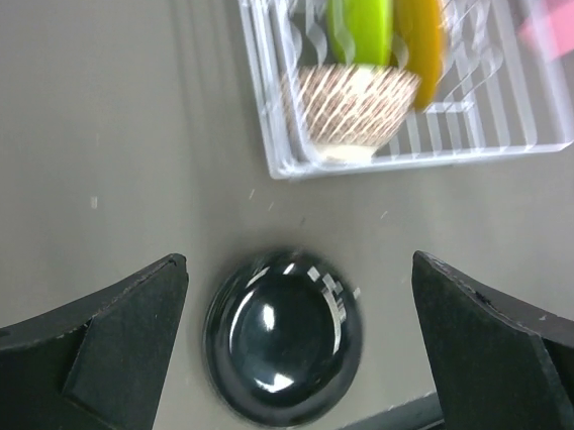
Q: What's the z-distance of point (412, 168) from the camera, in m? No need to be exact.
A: ~0.45 m.
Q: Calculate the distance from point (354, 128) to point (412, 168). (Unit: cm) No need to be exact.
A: ~19 cm.
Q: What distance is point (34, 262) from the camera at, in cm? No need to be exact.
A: ~29 cm.
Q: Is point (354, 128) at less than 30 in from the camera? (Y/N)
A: Y.
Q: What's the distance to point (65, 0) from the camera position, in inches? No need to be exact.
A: ~13 in.
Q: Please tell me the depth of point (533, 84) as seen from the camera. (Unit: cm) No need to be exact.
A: ~57 cm.
